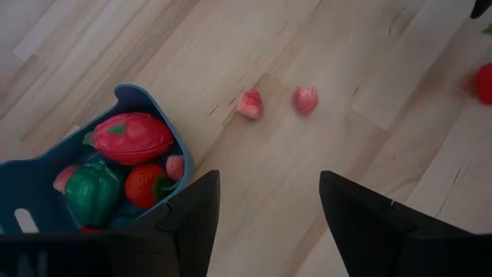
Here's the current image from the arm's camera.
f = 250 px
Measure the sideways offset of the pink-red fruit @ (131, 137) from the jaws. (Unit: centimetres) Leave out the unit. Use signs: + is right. -10.9
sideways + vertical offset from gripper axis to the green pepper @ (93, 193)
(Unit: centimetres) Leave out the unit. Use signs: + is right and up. [-14.4, -6.0]
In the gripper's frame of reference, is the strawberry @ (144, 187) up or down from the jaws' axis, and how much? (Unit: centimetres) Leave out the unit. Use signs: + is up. -5.7
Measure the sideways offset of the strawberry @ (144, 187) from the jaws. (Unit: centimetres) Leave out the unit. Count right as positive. -10.0
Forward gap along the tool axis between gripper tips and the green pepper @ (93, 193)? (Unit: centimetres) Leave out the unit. 8.8
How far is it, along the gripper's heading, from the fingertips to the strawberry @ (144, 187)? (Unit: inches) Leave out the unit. 3.7
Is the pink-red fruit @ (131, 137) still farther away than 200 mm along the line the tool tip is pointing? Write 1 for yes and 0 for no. 0
